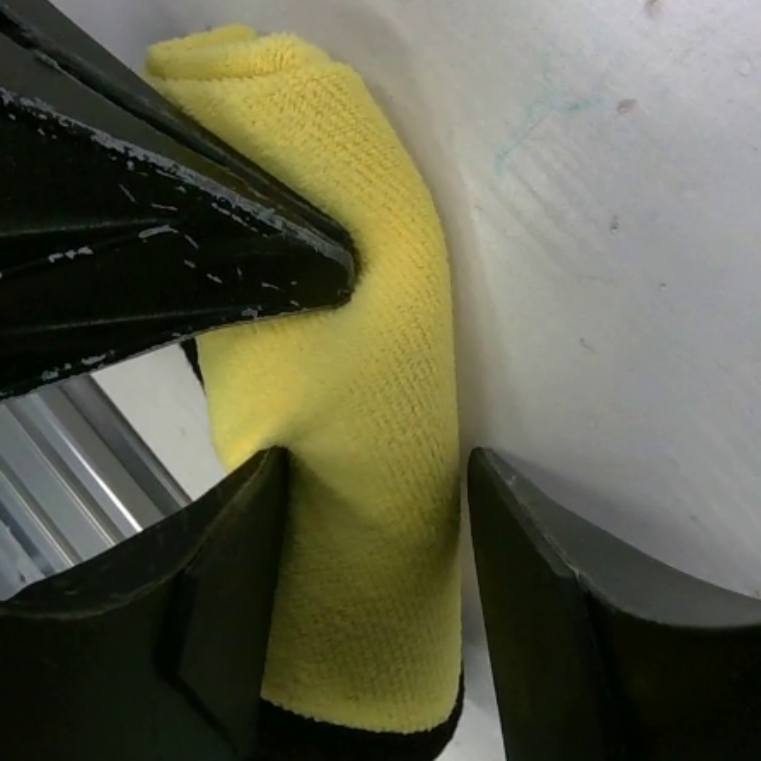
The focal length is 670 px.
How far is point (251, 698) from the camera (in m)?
0.113
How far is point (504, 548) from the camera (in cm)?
11.0
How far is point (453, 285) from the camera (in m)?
0.143
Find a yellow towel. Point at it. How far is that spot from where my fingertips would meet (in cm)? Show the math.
Where the fingertips would meet: at (376, 463), depth ≈ 14.9 cm
Yellow towel: at (347, 388), depth ≈ 13.5 cm
Ahead = object depth − fingertip depth = 13.5 − 14.9 = -1.4 cm
Right of the fingertips ≈ -0.6 cm
Down from the fingertips ≈ -1.7 cm
Distance = √(ahead² + right² + down²) = √((-1.4)² + (-0.6)² + (-1.7)²) = 2.3 cm
